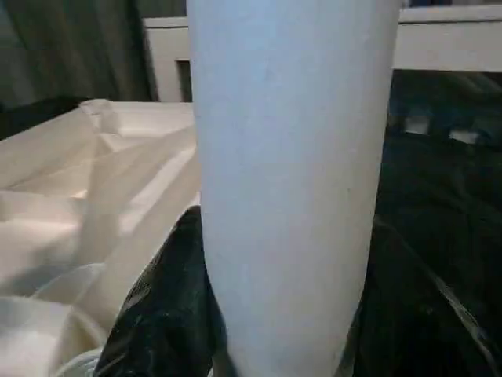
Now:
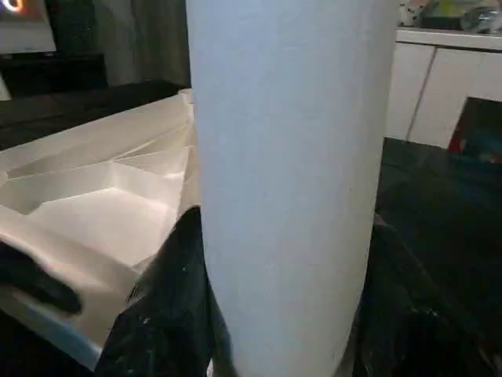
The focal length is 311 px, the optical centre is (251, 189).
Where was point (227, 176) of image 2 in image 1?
moved
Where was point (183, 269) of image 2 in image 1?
on the gripper
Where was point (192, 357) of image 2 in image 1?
on the gripper
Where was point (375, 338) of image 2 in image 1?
on the gripper
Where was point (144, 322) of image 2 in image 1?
on the gripper
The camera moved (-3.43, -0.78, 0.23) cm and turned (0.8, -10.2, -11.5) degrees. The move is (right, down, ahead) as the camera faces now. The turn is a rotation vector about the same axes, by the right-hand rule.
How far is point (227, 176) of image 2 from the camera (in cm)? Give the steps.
Same point in image 1: it moved, so can't triangulate
Depth ≈ 6.2 cm
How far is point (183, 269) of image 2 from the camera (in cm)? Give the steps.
Same point in image 1: it moves with the camera, so can't triangulate
Depth ≈ 6.9 cm
